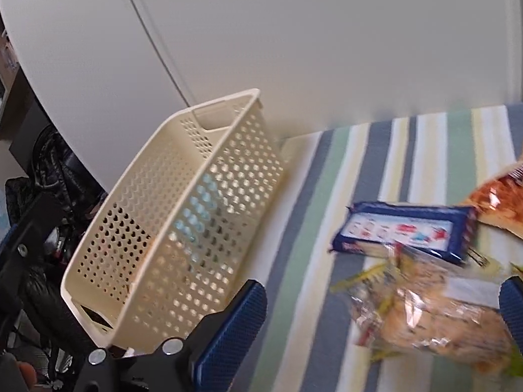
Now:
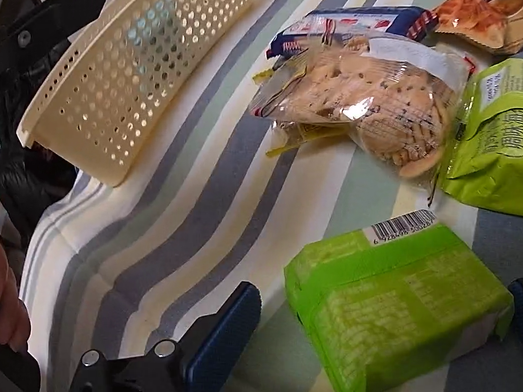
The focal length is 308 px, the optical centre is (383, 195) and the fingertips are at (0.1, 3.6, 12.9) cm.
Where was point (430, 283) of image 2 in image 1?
out of view
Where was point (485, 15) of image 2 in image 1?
[522, 205]
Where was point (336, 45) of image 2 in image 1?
[409, 269]
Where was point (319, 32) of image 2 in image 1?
[380, 240]
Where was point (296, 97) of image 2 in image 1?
[394, 334]
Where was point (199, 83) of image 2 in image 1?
[258, 269]
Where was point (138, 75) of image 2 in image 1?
[200, 270]
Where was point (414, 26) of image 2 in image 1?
[466, 229]
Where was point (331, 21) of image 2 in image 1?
[390, 228]
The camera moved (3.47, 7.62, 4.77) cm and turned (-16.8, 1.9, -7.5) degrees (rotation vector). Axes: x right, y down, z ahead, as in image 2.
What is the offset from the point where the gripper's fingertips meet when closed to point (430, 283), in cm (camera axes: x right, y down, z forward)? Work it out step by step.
In image 1: out of view, so can't triangulate
Depth by eye: about 9.5 cm
Right of the camera = (x - centre x) * depth / focal length = (430 - 383) * 9.5 / 308 = 1.4 cm
Down from the camera = (y - centre y) * depth / focal length = (283 - 195) * 9.5 / 308 = 2.7 cm
Offset = (right, down, depth) - fingertips = (1.4, 2.7, 9.5) - (0.1, 3.6, 12.9) = (1.3, -0.9, -3.4) cm
Is that point where the fingertips would close? maybe
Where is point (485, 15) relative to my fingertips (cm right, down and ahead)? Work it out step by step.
In image 1: (522, 205)
Lens distortion: too large to triangulate
Depth by eye: about 16.9 cm
Right of the camera: about 6.7 cm
Down from the camera: about -11.9 cm
Offset = (right, down, depth) - fingertips = (6.7, -11.9, 16.9) - (0.1, 3.6, 12.9) = (6.6, -15.5, 4.0) cm
Is that point where the fingertips would close? no
